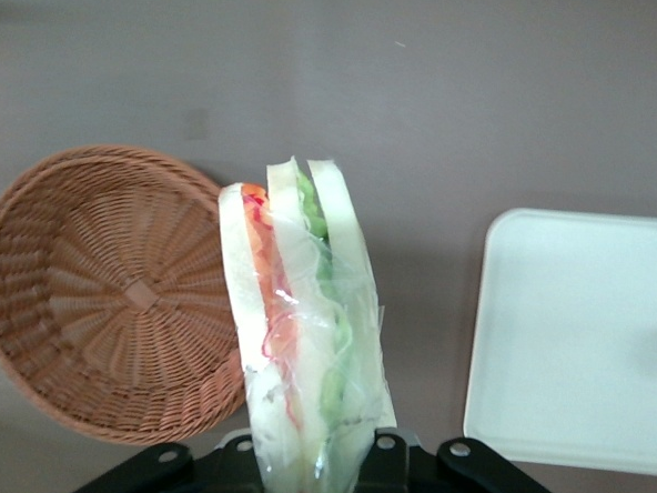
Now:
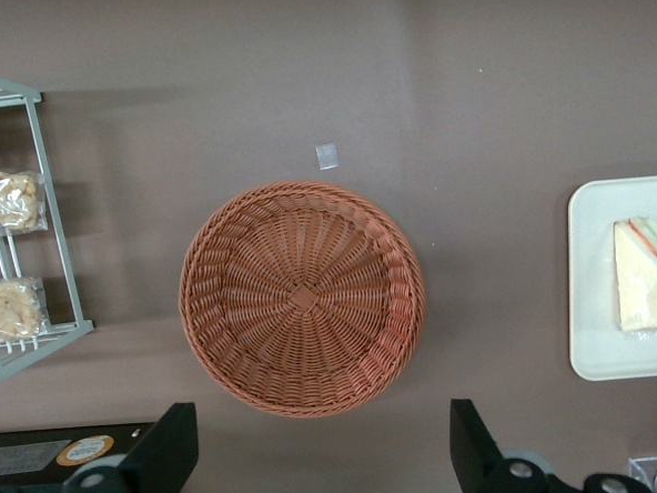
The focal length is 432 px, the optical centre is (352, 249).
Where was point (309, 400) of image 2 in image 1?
[126, 421]
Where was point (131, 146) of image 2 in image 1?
out of view
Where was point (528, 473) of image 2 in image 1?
on the gripper
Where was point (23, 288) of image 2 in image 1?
out of view
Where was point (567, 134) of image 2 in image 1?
[499, 144]
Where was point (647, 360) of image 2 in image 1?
[558, 441]
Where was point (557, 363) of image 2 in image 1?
[447, 426]
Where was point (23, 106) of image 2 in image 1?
out of view
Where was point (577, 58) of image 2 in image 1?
[526, 47]
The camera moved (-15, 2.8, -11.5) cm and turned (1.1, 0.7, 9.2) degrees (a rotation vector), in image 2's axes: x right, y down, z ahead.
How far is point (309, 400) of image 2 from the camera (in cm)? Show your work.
Same point in image 1: (126, 421)
Lens distortion: small
Corrected for the turn = (126, 421) rotated by (-1.1, -0.7, -9.2) degrees = (149, 467)
Shift in x = 149 − 309 = -160 px
Pixels from centre = 149 − 352 = -203 px
Depth = (focal length × move right − pixels from centre × move ahead) / shift = (432 × (-15) − (-203) × (-11.5)) / (-160) = (-6480 − 2334.5) / (-160) = -8814.5 / (-160) = 55.1 cm
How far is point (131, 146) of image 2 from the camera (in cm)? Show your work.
Same point in image 1: out of view, so can't triangulate
Depth by eye ≈ 54.9 cm
